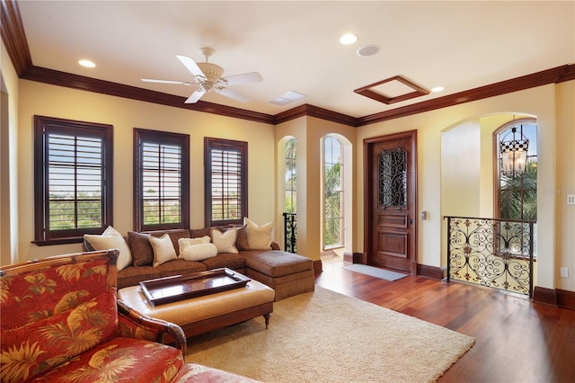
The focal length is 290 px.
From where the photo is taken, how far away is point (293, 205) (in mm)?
6574

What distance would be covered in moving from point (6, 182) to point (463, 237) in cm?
614

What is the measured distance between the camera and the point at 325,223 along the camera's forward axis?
705cm

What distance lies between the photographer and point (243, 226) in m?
4.83

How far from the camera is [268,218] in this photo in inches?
221

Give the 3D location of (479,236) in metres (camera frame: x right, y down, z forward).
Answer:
(3.32, 0.77, 5.07)

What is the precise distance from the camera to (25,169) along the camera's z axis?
343 cm

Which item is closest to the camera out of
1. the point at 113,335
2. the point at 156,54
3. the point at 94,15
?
the point at 113,335

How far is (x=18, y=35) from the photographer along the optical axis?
2.68 meters

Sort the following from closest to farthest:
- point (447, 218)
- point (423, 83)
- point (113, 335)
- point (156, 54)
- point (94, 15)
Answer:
point (113, 335) < point (94, 15) < point (156, 54) < point (423, 83) < point (447, 218)

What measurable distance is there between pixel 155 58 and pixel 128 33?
52 cm

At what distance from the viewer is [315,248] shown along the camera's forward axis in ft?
17.0

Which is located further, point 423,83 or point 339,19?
point 423,83

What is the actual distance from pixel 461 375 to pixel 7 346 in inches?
114

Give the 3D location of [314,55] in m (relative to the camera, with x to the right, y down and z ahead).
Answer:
(0.29, -1.47, 3.17)

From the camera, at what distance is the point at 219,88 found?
3166 millimetres

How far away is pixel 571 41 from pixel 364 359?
11.9 ft

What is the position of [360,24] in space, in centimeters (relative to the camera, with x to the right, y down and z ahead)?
(64, -147, 258)

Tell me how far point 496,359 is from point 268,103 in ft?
14.2

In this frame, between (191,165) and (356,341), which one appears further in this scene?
(191,165)

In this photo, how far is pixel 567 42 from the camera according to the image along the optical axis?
2.91 m

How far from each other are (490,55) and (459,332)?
2.93 meters

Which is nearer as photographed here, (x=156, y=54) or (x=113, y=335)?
(x=113, y=335)
